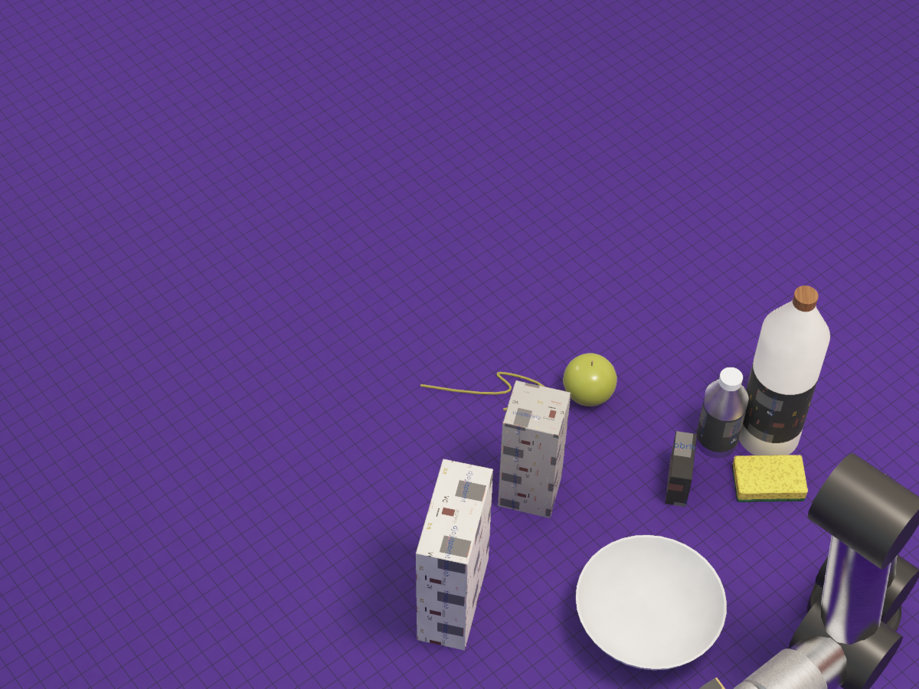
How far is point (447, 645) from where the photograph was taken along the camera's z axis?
7.307ft

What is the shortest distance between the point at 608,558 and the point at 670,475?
0.146 m

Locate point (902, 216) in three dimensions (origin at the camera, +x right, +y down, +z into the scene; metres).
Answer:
(0.685, -0.198, 2.682)

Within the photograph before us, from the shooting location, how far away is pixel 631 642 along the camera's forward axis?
223.2 centimetres

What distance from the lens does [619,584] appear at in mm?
2274

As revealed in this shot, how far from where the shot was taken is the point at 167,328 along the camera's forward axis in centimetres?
253.3

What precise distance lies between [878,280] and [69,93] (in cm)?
131.7

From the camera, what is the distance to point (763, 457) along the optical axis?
7.811 ft

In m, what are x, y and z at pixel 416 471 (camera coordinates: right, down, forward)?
(-0.059, 0.176, 2.389)

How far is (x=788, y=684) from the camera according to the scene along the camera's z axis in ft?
6.330

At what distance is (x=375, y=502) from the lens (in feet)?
7.739

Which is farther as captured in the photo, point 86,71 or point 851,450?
point 86,71

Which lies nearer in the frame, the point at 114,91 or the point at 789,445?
the point at 789,445

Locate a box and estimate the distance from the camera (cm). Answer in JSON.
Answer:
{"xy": [453, 553], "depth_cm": 205.8}

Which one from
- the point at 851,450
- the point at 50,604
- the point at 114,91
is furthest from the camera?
the point at 114,91

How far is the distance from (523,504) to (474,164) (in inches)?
25.25

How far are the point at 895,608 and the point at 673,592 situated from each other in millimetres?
284

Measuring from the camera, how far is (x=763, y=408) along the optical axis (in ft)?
7.635
